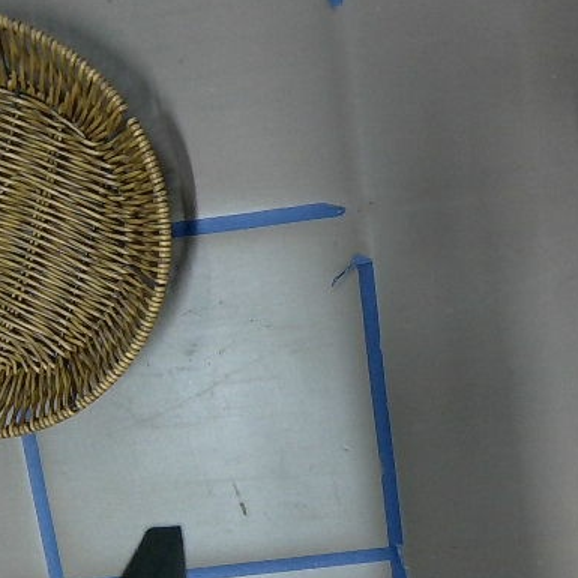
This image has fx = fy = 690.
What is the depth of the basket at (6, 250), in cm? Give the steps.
Physical size ≈ 24.2 cm
Edges: (6, 17), (6, 436)
Apparent size = 436 − 17 = 419 px
Distance = focal length × physical size / apparent size = 690 × 24.2 / 419 = 39.9 cm
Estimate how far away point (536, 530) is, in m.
0.470
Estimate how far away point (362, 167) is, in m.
0.433
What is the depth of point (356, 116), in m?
0.428
